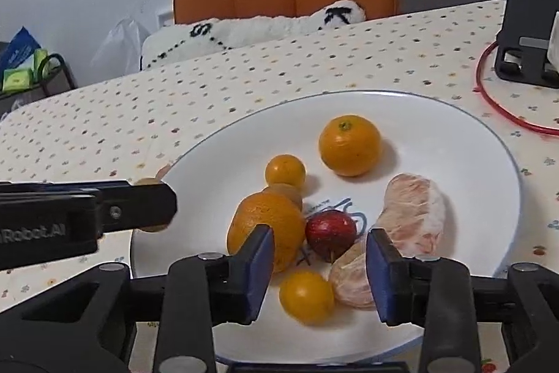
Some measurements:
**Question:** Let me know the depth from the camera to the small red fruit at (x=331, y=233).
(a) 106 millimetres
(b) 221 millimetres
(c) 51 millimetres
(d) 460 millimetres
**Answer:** b

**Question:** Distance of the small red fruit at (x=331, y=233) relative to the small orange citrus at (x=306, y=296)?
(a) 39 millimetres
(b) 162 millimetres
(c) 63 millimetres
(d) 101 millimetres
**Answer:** a

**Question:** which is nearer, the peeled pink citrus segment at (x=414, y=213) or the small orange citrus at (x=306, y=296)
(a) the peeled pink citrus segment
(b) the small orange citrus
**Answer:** b

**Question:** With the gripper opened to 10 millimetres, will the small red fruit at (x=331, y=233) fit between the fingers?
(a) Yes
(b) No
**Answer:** b

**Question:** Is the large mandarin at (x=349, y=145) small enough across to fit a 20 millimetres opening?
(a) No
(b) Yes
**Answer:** a

